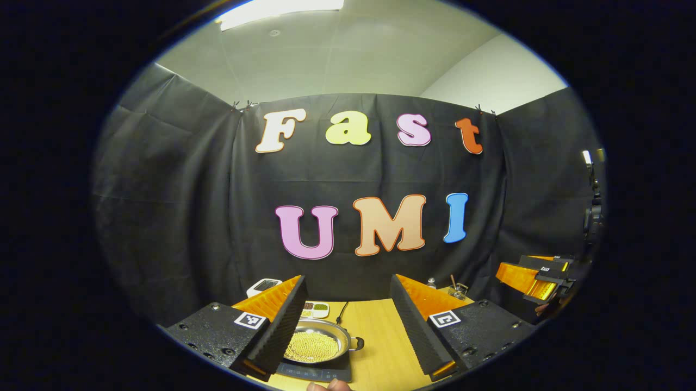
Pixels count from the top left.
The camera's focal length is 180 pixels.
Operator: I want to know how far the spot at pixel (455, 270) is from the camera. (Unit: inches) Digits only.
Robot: 29.7
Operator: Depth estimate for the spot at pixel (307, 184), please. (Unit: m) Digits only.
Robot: 0.796
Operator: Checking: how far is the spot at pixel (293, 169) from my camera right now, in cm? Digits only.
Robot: 81.1
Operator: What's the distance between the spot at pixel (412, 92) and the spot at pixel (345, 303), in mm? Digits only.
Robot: 2705
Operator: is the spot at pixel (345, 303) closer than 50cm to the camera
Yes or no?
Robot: No.
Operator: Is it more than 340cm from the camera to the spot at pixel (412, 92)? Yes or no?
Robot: No.
